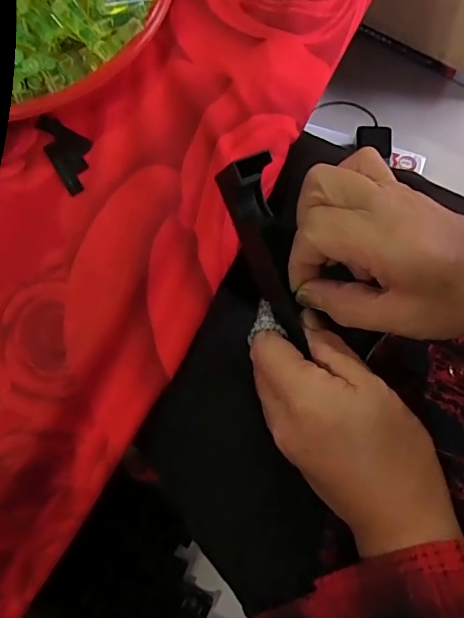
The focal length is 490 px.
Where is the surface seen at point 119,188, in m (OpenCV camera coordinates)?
(-0.079, -0.085, 0.345)

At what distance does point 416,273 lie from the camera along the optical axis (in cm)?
22.4

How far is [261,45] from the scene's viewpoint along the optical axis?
0.370 m

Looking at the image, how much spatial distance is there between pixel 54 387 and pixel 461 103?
97.6cm

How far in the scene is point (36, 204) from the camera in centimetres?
34.1

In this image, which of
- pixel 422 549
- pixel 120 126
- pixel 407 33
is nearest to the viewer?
pixel 422 549

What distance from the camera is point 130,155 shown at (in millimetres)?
350

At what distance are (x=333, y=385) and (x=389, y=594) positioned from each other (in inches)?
3.99

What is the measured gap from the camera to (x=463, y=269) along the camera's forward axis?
0.225 meters

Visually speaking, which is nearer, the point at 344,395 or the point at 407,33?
the point at 344,395

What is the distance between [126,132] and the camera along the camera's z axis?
35.5 cm

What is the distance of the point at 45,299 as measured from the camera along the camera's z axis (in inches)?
12.84

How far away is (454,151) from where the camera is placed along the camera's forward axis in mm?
944

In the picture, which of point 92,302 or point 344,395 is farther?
point 92,302

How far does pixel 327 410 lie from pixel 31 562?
230 mm

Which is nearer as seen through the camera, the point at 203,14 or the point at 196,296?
the point at 196,296

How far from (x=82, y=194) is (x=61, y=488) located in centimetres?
20.3

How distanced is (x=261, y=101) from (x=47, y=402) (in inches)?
10.27

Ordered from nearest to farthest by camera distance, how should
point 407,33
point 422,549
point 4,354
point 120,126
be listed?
point 422,549, point 4,354, point 120,126, point 407,33

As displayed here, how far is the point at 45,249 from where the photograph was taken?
335mm

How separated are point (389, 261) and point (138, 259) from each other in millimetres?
179

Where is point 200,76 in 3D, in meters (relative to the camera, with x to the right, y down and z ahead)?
(-0.024, -0.173, 0.363)

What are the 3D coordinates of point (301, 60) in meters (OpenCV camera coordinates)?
(0.054, -0.194, 0.381)
